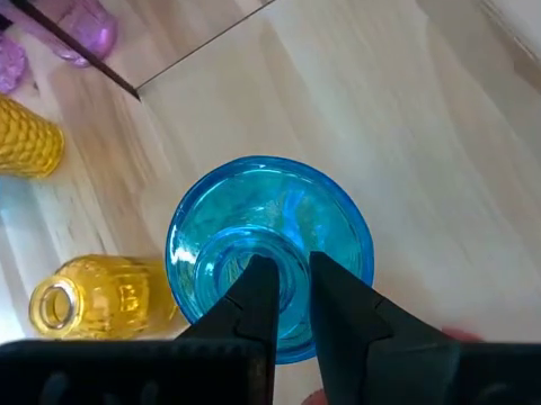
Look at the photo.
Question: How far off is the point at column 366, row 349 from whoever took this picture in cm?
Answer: I'd say 6.1 centimetres.

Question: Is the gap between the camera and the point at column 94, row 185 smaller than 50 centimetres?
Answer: Yes

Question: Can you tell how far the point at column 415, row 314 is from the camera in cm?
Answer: About 20.4 centimetres from the camera.

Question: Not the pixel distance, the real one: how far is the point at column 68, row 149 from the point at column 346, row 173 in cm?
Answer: Looks like 26.9 centimetres.

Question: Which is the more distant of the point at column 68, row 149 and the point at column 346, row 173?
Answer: The farther one is the point at column 68, row 149.

